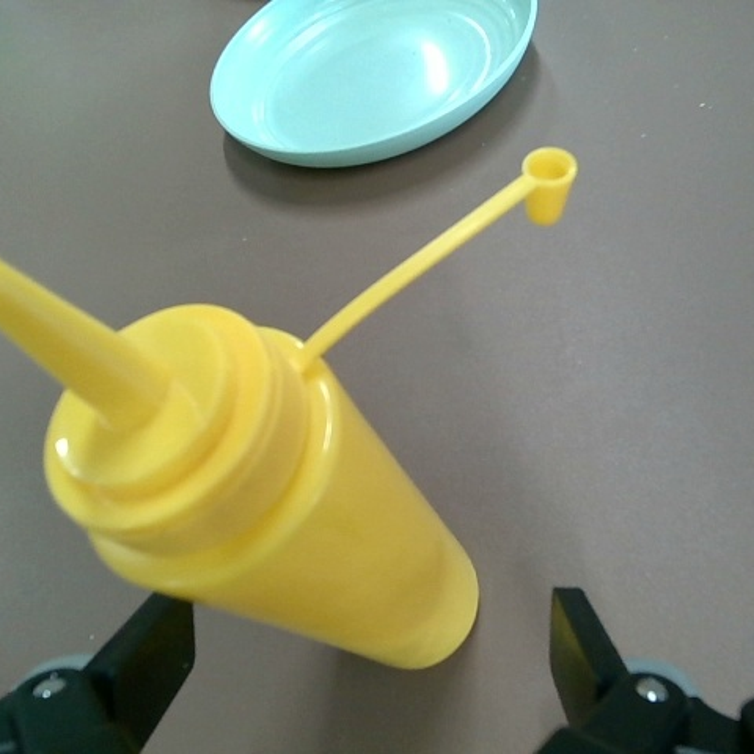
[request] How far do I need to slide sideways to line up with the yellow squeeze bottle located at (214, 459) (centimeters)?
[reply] left: 1.7 cm
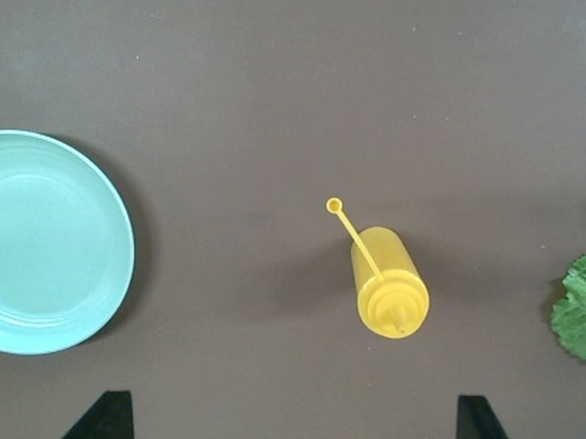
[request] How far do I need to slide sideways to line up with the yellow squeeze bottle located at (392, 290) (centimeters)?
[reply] right: 4.8 cm
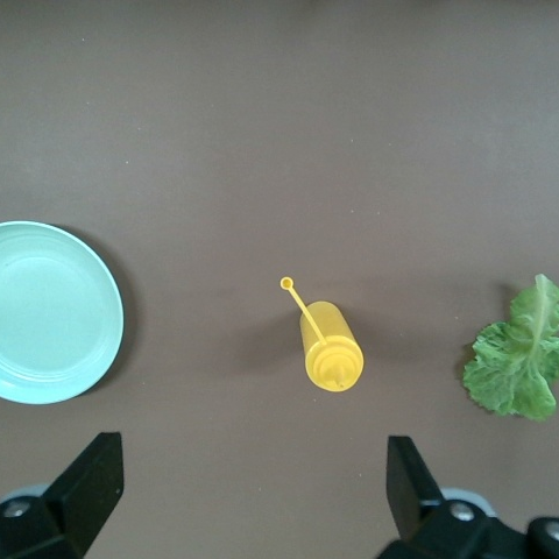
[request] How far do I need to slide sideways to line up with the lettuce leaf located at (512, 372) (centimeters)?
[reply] right: 26.2 cm
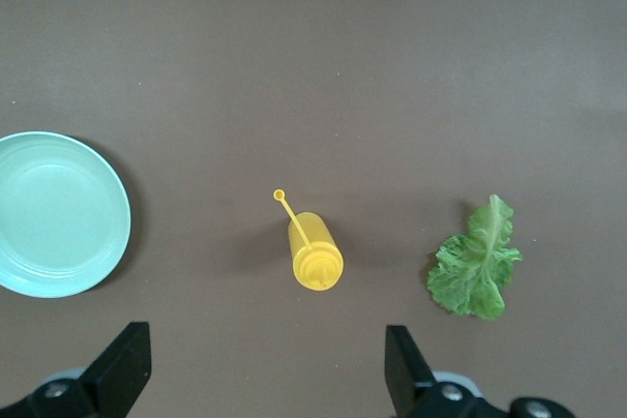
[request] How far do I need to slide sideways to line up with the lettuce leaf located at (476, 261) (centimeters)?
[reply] right: 24.3 cm
